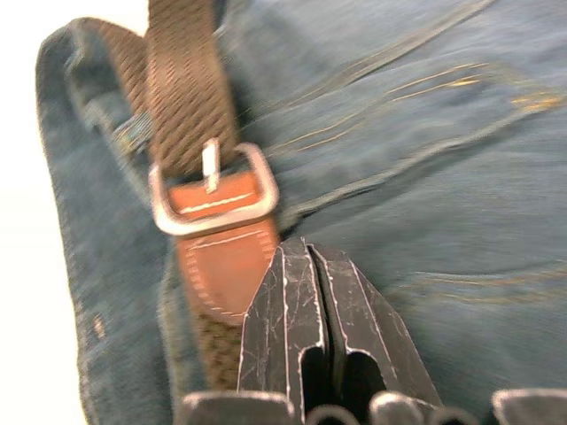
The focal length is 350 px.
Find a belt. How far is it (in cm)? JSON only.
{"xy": [217, 217], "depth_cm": 11.8}
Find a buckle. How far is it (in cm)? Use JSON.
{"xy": [174, 225], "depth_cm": 11.6}
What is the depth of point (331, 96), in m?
0.170
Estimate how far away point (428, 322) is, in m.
0.100
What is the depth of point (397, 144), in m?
0.140
